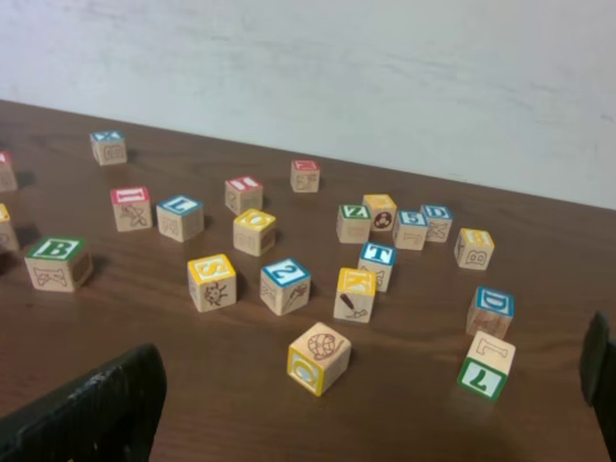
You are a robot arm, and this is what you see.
(1) remaining TCP advance to the green block seen at (481, 379) (cm)?
Solution: approx. 15.2 cm
(2) can u tell if the green block seen at (481, 379) is left or right of gripper
Solution: right
